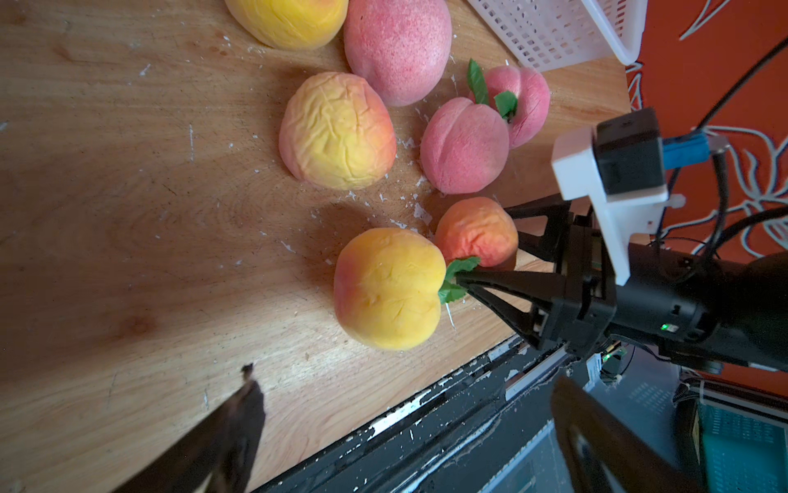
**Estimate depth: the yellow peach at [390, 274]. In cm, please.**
16.0 centimetres

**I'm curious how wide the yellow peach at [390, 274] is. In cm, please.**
6.7 centimetres

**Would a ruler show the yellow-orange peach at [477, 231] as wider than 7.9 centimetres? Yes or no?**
no

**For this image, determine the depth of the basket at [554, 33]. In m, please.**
0.289 metres

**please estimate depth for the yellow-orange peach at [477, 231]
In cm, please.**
20.5 centimetres

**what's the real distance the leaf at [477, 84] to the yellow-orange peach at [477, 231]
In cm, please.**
11.8 centimetres

